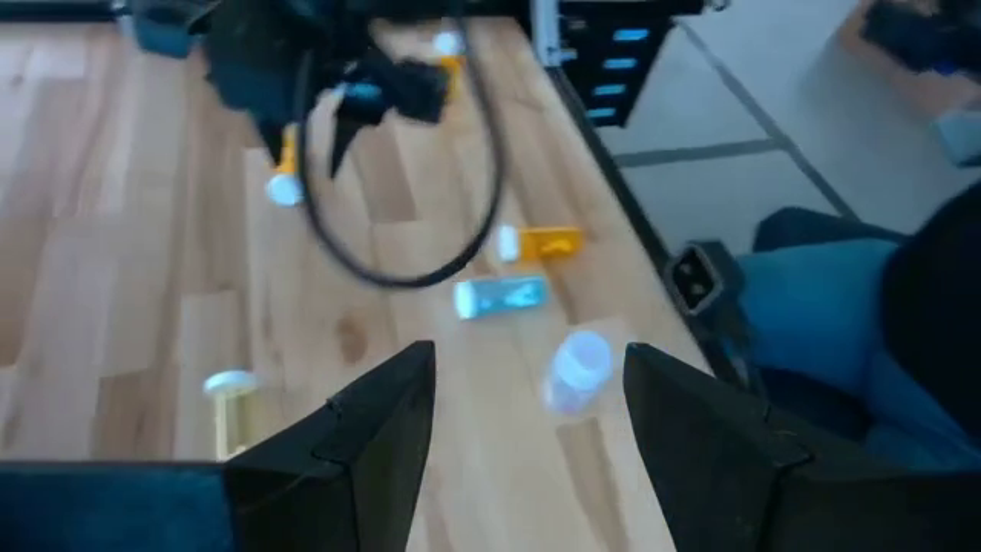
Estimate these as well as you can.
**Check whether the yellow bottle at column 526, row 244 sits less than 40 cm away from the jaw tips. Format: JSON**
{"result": true}

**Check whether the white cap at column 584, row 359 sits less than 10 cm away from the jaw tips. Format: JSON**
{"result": false}

